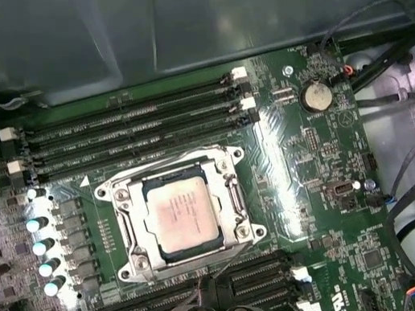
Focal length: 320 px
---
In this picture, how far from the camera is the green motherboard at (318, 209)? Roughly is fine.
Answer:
23 cm
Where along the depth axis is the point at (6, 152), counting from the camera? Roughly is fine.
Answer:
19 cm
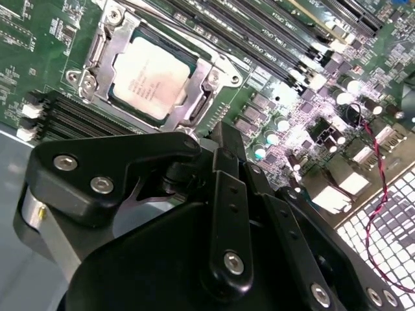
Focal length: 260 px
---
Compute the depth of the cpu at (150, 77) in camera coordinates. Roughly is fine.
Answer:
16 cm
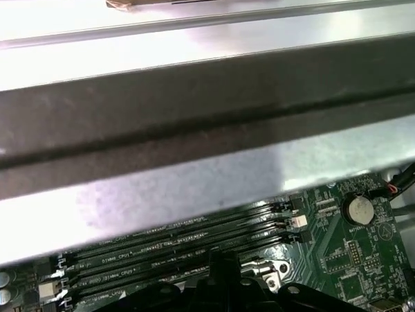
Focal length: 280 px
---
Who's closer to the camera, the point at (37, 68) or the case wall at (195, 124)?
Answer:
the case wall at (195, 124)
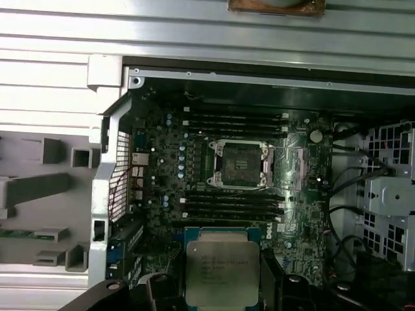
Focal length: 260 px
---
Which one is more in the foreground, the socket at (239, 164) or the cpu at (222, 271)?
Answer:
the cpu
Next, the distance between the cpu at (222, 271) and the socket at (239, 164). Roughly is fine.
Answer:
26 cm
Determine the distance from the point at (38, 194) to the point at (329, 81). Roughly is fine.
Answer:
37 cm
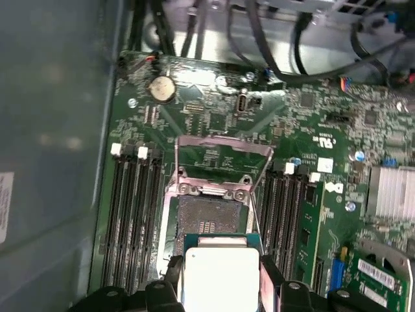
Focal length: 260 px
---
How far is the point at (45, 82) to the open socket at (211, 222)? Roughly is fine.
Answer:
15 cm
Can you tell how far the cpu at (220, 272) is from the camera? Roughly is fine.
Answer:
15 cm
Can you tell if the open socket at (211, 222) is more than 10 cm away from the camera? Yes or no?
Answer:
yes
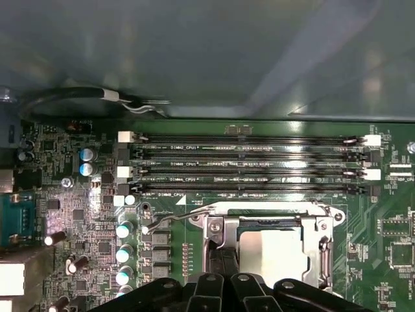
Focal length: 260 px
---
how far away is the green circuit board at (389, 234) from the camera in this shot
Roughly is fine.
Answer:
17 cm
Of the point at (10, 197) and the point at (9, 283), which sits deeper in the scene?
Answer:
the point at (10, 197)
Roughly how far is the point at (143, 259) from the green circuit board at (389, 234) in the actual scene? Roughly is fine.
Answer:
17 cm
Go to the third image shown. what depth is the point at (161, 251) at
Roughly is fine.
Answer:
17 cm
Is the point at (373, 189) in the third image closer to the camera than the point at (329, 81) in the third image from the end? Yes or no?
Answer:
yes
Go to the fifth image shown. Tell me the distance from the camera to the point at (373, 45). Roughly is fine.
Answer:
24 cm
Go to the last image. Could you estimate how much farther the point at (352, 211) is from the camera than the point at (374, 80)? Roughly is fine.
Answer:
8 cm
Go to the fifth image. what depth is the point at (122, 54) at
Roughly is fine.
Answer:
21 cm
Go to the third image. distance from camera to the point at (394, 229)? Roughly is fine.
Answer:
20 cm
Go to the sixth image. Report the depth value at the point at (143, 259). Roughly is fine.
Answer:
17 cm
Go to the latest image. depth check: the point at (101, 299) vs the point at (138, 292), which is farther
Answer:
the point at (101, 299)
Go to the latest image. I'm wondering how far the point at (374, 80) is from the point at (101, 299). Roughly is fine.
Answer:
19 cm
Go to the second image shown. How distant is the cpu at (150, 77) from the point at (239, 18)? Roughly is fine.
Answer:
6 cm
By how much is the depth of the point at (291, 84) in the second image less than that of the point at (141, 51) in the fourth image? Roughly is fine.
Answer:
25 cm
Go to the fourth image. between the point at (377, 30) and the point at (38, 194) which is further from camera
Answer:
the point at (377, 30)
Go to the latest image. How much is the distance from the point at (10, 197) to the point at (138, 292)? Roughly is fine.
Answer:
11 cm
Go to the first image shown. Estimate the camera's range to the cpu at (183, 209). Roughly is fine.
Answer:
21 cm
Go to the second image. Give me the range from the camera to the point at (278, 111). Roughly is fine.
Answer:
18 cm
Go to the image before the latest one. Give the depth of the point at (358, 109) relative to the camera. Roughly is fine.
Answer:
22 cm
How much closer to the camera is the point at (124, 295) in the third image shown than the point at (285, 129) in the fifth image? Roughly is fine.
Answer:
5 cm
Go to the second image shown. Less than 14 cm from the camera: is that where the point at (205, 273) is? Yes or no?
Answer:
yes
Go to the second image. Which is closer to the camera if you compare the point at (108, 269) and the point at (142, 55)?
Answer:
the point at (108, 269)
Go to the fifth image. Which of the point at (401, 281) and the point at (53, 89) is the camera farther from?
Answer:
the point at (401, 281)
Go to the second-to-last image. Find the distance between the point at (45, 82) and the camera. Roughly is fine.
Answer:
12 cm
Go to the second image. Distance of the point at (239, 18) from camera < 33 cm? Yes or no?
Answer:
yes
